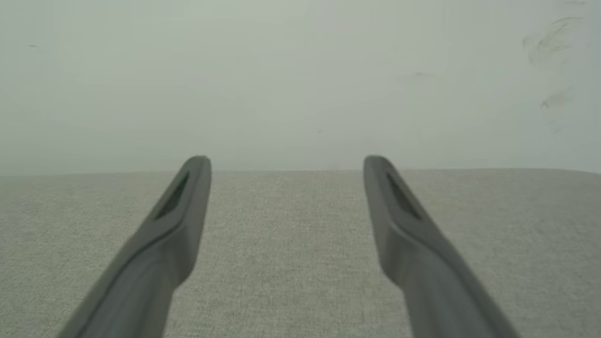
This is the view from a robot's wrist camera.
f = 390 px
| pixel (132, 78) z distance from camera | 0.649 meters |
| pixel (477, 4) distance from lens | 0.553 meters |
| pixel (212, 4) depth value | 0.584 meters |
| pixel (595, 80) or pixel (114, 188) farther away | Pixel (595, 80) |
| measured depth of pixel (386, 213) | 0.087 meters |
